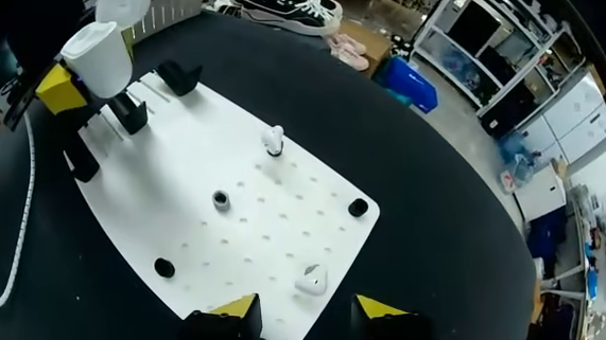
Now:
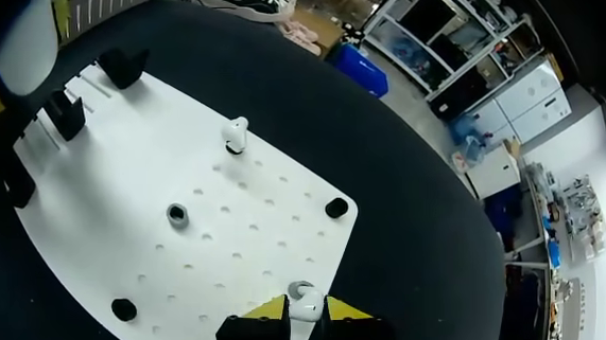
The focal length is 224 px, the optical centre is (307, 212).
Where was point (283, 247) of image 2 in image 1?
[307, 236]
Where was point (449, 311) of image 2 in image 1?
[465, 324]
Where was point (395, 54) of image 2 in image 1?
[445, 67]
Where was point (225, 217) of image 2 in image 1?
[260, 206]
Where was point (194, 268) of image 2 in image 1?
[229, 244]
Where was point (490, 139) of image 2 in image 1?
[539, 158]
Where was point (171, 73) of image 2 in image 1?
[223, 85]
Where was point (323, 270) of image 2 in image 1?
[339, 260]
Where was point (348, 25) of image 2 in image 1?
[397, 37]
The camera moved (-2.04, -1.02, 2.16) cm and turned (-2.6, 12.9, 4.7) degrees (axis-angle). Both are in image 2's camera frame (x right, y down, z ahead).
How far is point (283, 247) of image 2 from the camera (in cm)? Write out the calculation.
In image 1: (307, 236)
Lens distortion: small
Without the rotation = (307, 236) rotated by (2.6, -12.9, -4.7) degrees = (257, 228)
Disparity in x = 257 - 283 = -26 px
Pixels from centre = 257 - 307 = -50 px
Depth = (focal length * move right - pixels from centre * move ahead) / disparity = (224 * (-2.04) - (-50) * 2.16) / (-26) = (-456.96 - (-108)) / (-26) = -348.96 / (-26) = 13.4 cm
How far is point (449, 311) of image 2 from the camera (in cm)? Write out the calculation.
In image 1: (465, 324)
Lens distortion: too large to triangulate
Estimated depth: about 19.0 cm
